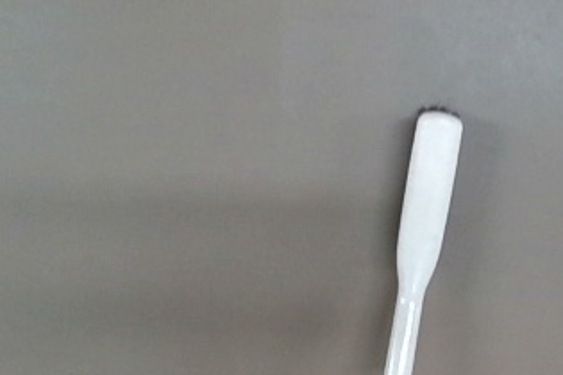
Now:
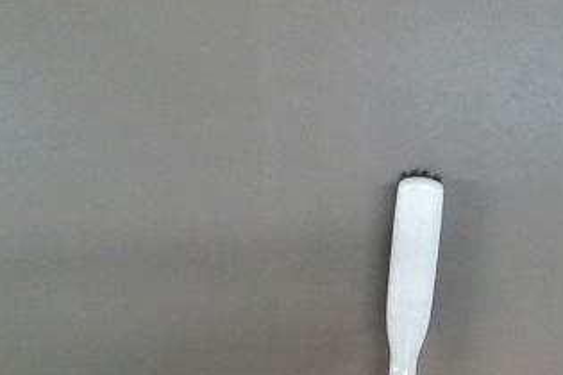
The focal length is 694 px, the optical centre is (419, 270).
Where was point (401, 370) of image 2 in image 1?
[408, 302]
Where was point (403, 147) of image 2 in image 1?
[424, 81]
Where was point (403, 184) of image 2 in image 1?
[422, 119]
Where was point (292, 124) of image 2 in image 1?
[315, 51]
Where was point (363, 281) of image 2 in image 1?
[376, 213]
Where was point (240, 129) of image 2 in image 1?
[263, 53]
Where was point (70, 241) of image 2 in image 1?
[86, 156]
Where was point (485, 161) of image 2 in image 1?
[504, 101]
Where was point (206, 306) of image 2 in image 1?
[219, 228]
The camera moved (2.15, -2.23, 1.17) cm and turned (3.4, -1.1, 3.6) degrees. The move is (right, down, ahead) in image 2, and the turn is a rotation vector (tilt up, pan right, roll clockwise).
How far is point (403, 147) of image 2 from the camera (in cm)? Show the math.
Same point in image 1: (424, 81)
Lens distortion: small
Without the rotation = (424, 81) rotated by (-3.4, 1.1, -3.6) degrees = (427, 124)
Disparity in x = 427 − 403 = 24 px
Pixels from centre = 427 − 419 = 8 px
Depth = (focal length × move right − pixels from centre × move ahead) / disparity = (694 × 2.15 − 8 × 1.17) / 24 = (1492.1 − 9.36) / 24 = 1482.74 / 24 = 61.8 cm
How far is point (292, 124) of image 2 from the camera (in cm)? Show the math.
Same point in image 1: (315, 51)
Lens distortion: small
Without the rotation = (315, 51) rotated by (-3.4, 1.1, -3.6) degrees = (318, 102)
Disparity in x = 318 − 292 = 26 px
Pixels from centre = 318 − 419 = -101 px
Depth = (focal length × move right − pixels from centre × move ahead) / disparity = (694 × 2.15 − (-101) × 1.17) / 26 = (1492.1 − (-118.17)) / 26 = 1610.27 / 26 = 61.9 cm
